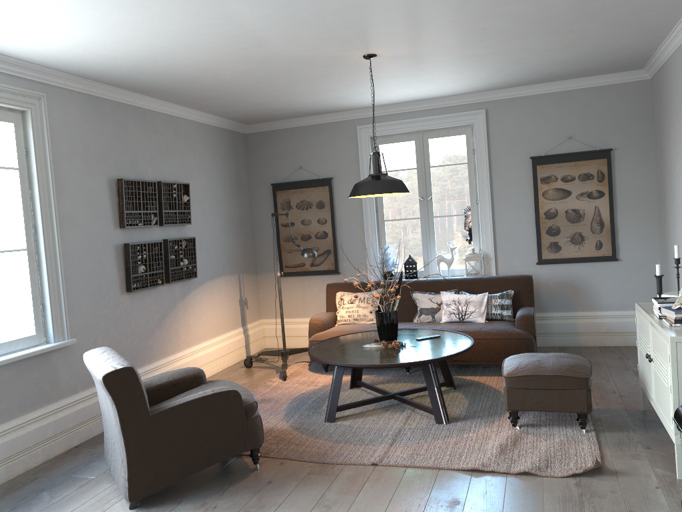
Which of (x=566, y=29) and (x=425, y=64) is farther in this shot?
(x=425, y=64)

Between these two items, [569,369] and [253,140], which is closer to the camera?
[569,369]

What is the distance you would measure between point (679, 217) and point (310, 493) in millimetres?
3845

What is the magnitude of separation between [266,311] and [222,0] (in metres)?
4.61

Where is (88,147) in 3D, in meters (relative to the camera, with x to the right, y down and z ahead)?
(-2.00, -0.83, 4.67)

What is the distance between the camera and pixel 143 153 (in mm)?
5331

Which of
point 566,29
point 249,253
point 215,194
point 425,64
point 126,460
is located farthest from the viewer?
point 249,253

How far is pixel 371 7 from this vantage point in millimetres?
3524

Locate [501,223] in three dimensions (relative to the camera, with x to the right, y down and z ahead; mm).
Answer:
(1733, -307, 6363)

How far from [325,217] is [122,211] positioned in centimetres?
259

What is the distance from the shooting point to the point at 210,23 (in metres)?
3.57

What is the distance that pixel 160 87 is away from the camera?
5.03m

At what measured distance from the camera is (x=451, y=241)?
6450mm

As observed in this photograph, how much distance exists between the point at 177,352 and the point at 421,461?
2949 mm

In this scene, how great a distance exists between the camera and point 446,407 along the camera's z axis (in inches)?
177

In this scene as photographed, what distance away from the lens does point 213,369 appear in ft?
20.2

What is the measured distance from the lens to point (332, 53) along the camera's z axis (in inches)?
174

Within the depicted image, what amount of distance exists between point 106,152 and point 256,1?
223 centimetres

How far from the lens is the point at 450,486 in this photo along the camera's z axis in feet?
10.6

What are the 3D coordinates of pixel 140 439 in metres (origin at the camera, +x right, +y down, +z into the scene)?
(-1.09, 1.02, 3.22)

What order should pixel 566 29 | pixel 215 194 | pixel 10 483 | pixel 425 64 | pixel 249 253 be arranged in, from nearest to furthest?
1. pixel 10 483
2. pixel 566 29
3. pixel 425 64
4. pixel 215 194
5. pixel 249 253

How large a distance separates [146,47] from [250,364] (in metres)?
3.50

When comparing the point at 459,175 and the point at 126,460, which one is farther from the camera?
the point at 459,175
